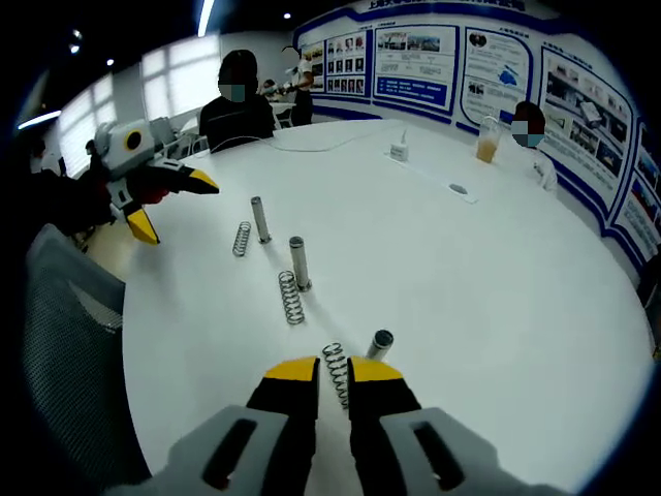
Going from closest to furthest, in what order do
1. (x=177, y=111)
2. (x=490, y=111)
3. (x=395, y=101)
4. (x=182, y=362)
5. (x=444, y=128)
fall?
(x=182, y=362) → (x=490, y=111) → (x=444, y=128) → (x=395, y=101) → (x=177, y=111)

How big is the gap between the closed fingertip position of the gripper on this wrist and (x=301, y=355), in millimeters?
50

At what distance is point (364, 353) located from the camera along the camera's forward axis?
0.531 ft

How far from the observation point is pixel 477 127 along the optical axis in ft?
4.789

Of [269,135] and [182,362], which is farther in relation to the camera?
[269,135]

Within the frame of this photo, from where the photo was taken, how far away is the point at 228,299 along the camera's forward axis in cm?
19.6

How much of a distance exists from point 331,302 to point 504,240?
294 mm

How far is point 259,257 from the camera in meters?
0.238

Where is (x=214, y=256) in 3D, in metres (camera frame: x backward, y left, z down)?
(-0.238, 0.146, 0.001)

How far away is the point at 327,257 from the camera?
23.9 centimetres

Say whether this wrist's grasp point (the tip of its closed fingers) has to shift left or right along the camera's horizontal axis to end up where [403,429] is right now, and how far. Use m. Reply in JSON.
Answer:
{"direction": "right", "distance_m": 0.017}

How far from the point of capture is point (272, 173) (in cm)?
41.2

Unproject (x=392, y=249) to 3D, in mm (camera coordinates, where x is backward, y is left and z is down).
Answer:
(-249, -69, -7)

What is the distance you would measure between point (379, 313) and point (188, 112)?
16.192 ft

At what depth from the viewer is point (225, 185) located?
0.382 m

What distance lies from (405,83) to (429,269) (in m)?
2.638

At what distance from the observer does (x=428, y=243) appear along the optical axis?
259 millimetres

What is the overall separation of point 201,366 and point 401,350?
17.0cm

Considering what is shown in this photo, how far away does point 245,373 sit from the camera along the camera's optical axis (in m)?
0.145

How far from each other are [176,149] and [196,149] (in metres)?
0.543

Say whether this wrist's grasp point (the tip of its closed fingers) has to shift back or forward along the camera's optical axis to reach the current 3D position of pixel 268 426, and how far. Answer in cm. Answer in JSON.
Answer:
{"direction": "back", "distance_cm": 7.7}

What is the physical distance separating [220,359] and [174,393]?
6.0 cm

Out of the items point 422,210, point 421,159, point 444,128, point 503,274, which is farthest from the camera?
point 444,128

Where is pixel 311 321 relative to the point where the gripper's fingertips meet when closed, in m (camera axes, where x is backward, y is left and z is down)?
(-0.057, 0.024, -0.004)

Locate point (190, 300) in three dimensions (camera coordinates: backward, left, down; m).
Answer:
(-0.191, 0.152, 0.047)

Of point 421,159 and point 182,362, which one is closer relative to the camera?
point 182,362

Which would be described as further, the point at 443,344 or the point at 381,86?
the point at 381,86
